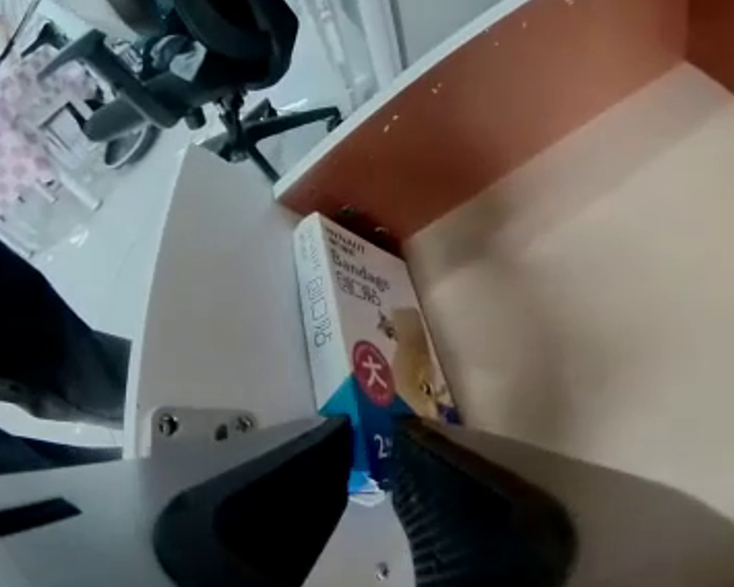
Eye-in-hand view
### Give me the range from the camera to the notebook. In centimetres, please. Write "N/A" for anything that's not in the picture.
N/A

